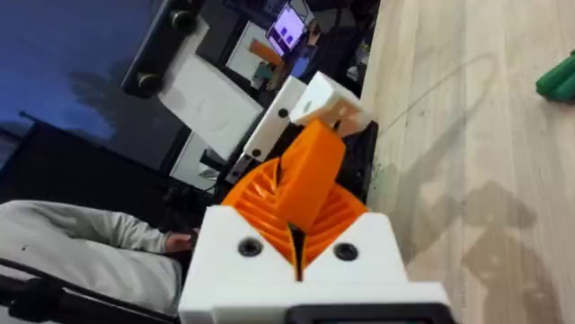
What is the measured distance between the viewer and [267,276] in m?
0.125

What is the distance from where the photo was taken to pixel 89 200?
1.496m

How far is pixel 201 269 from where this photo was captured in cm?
12.8

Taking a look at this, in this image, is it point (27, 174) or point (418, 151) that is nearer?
point (418, 151)

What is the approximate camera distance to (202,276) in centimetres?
12.5

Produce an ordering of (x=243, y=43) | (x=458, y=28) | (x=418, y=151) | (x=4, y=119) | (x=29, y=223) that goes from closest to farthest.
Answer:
(x=418, y=151)
(x=458, y=28)
(x=29, y=223)
(x=4, y=119)
(x=243, y=43)

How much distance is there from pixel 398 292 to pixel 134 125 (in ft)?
7.141

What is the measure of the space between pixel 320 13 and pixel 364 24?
22.7cm

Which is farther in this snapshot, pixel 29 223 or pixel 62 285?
pixel 29 223

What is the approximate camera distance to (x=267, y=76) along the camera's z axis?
86.61 inches

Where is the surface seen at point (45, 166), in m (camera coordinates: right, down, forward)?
(-1.105, 0.039, 1.474)

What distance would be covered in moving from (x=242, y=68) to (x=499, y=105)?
2.181 meters

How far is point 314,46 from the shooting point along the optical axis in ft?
3.497

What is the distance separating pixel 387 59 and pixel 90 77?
2027 mm

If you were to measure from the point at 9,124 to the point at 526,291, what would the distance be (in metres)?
2.346

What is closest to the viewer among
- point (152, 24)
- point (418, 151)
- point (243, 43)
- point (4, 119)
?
point (152, 24)

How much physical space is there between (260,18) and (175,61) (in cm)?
179.4

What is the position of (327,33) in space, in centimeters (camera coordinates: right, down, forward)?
(11.1, -37.8, 100.5)

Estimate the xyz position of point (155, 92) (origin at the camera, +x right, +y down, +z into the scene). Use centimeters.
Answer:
(-12.2, -5.9, 29.7)

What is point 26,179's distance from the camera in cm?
142.9

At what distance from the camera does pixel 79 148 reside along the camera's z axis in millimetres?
1560

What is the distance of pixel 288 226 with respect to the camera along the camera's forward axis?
6.12 inches
